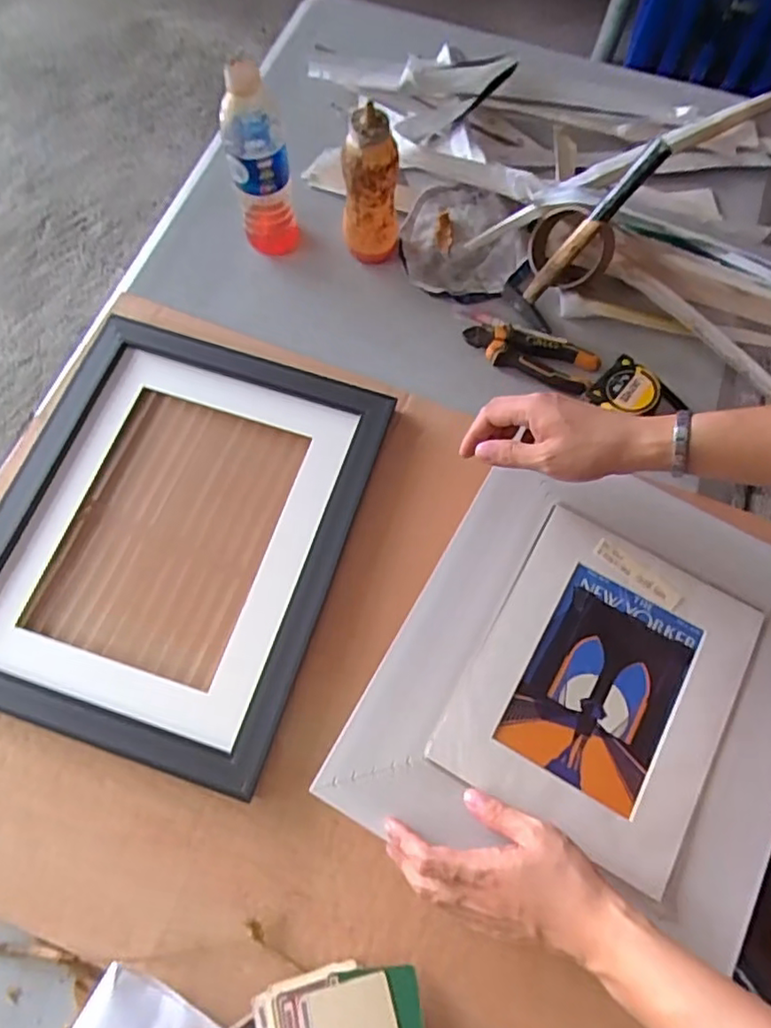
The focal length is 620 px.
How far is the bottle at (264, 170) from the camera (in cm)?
65.2
